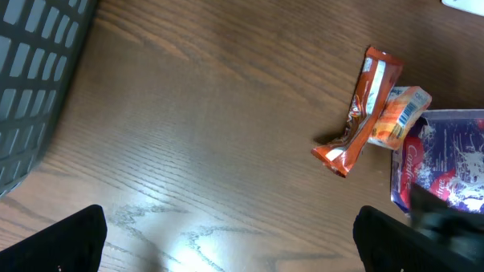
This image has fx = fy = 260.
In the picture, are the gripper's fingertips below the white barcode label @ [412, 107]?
Yes.
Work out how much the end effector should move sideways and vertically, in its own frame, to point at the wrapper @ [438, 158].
Right by 0.243 m and down by 0.090 m.
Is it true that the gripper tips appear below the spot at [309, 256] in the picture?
No.
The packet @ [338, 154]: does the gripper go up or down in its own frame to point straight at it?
Down.
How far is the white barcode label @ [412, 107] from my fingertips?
0.297 m.
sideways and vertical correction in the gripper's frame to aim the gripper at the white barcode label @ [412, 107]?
Right by 0.210 m and down by 0.037 m.
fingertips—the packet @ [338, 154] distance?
0.255 m.
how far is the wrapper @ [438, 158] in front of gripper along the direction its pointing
0.183 m.
